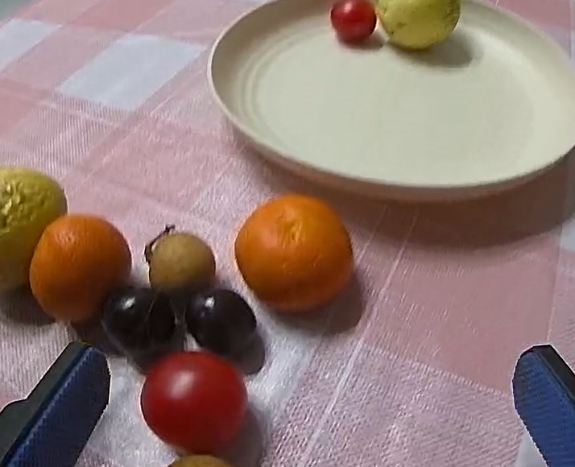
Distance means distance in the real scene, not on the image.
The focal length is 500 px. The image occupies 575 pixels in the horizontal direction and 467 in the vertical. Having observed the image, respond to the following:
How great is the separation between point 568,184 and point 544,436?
5.94 inches

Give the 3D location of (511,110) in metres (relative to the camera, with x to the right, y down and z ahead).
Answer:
(0.116, -0.063, 0.232)

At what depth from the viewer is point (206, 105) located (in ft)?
0.832

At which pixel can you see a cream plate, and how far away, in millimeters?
[369, 140], 223 millimeters

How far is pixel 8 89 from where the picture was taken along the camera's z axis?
28.6 centimetres

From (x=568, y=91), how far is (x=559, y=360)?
17.9 cm

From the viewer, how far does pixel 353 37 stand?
275 millimetres

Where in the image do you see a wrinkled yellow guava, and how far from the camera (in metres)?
(22,212), 0.160 metres

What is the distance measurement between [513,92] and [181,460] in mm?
238

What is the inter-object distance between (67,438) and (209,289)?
74 millimetres

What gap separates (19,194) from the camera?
0.162 meters

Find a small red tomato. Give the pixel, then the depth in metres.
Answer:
(353,18), 0.268 metres

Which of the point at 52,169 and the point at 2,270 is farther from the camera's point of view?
the point at 52,169

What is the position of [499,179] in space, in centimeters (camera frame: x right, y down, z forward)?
(7.7, -1.9, 16.7)

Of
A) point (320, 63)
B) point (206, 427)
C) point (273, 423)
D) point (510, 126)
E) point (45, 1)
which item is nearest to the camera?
point (206, 427)

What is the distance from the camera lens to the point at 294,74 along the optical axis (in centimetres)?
26.1

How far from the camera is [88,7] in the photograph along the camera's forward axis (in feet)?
1.187

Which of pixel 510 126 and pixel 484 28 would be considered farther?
pixel 484 28

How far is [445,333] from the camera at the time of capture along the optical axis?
0.529 feet

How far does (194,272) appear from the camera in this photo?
0.160m
